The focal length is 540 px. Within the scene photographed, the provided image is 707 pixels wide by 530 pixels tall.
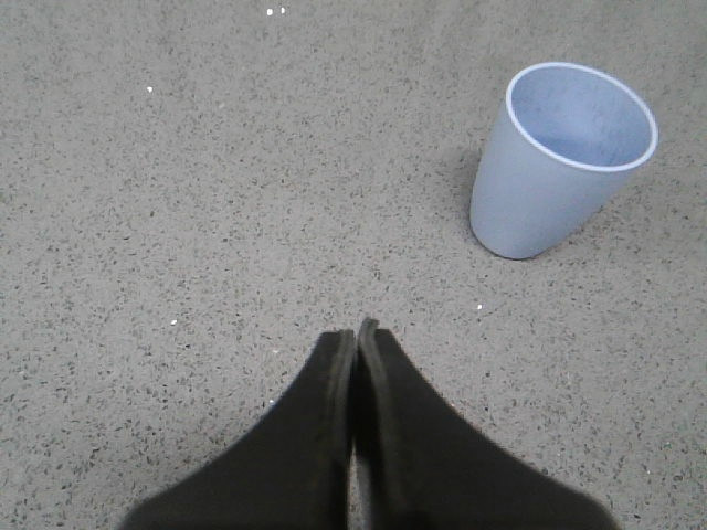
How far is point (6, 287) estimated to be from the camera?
0.985 ft

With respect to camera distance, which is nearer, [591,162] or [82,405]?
[82,405]

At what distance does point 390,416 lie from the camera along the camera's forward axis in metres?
0.08

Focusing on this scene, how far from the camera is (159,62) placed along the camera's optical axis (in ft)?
1.35

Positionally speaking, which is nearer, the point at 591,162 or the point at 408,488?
the point at 408,488

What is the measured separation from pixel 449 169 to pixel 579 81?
0.360 ft

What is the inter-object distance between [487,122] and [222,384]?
27.7 cm

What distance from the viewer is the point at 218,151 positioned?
0.37 meters

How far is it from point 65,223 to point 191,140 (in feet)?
0.32

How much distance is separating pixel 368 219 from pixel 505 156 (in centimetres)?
10.5

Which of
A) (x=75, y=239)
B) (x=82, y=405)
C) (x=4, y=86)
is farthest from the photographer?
(x=4, y=86)

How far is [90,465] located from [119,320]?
0.07 metres

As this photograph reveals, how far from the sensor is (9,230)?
320mm

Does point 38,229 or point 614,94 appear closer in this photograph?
point 614,94

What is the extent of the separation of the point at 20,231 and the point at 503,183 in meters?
0.28

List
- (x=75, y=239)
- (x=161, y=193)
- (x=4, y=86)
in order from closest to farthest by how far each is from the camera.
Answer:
(x=75, y=239) < (x=161, y=193) < (x=4, y=86)

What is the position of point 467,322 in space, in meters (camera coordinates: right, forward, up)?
(0.068, 0.324, -0.049)

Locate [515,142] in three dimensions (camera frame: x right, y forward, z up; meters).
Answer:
(0.081, 0.272, 0.049)

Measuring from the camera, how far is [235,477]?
2.57 inches

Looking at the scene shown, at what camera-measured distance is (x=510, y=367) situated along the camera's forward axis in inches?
12.26

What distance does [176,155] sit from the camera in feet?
1.20

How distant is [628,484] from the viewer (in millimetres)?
284

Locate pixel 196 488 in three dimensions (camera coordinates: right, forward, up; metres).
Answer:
(-0.018, 0.063, -0.029)
